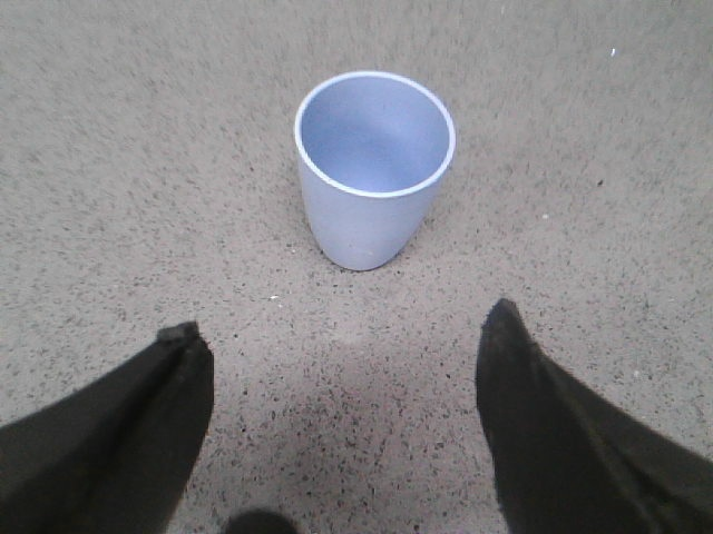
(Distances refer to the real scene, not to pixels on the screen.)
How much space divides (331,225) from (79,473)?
8.85 inches

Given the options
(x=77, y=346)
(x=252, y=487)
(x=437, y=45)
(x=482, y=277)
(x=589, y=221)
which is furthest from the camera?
(x=437, y=45)

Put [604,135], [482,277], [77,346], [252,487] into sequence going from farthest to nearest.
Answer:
[604,135] → [482,277] → [77,346] → [252,487]

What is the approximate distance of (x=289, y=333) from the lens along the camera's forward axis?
0.32 meters

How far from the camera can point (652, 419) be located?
0.31m

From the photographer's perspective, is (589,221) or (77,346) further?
(589,221)

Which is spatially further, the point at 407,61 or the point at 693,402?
the point at 407,61

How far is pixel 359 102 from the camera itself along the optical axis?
29.5 cm

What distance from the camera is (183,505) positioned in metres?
0.27

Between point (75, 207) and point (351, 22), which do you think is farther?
point (351, 22)

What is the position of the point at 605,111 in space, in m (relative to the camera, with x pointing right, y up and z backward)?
(0.193, 0.102, -0.428)

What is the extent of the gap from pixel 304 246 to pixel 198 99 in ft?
0.48

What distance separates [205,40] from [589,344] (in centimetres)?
35.8

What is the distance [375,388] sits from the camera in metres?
0.31

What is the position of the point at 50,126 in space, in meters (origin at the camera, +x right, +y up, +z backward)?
(-0.214, 0.081, -0.384)

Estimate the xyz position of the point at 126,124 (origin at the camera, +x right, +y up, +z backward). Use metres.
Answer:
(-0.164, 0.084, -0.389)

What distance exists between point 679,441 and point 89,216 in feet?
1.23

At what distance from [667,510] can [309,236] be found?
30.1 centimetres

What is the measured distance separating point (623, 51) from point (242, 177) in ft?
1.11

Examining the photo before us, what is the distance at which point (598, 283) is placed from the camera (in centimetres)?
35.2

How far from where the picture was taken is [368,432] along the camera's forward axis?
29.8 centimetres

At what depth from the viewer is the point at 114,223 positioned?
0.35 metres

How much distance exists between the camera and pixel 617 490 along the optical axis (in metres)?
0.07
